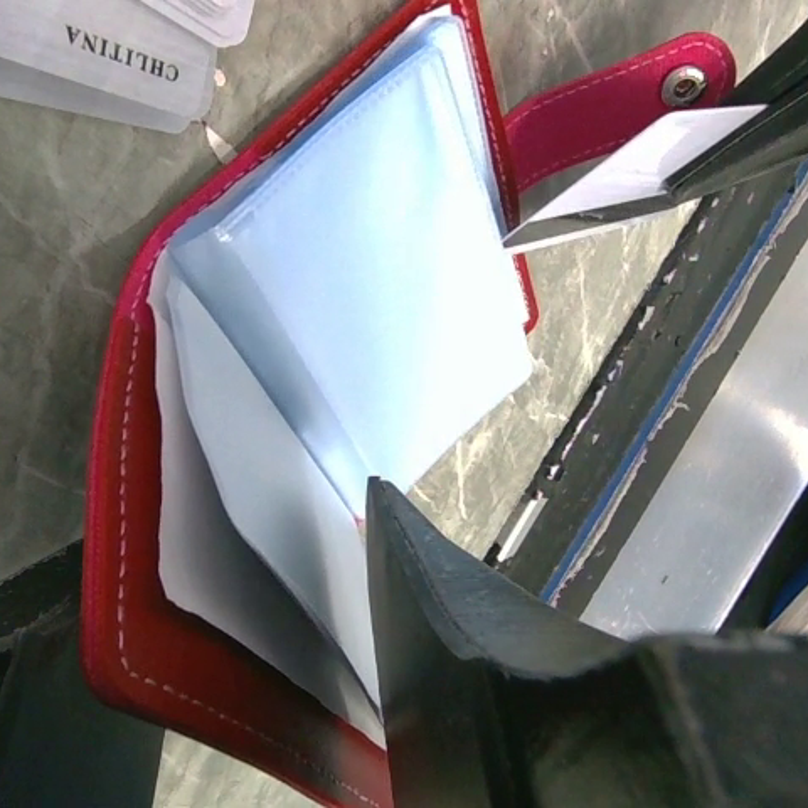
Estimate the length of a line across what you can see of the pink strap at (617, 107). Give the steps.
True size ≈ 1.7 cm
Opposite edges: (601, 71), (631, 137)
Size in pixels = √((631 − 601)² + (137 − 71)²) = 72 px
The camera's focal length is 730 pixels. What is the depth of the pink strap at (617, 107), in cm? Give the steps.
Distance = focal length × true size ÷ size in pixels = 730 × 1.7 ÷ 72 = 17.2 cm
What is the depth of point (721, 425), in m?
0.396
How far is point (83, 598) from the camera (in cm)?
8.2
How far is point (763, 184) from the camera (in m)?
0.298
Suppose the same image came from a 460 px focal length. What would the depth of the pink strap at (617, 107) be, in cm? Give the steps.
Distance = focal length × true size ÷ size in pixels = 460 × 1.7 ÷ 72 = 10.9 cm
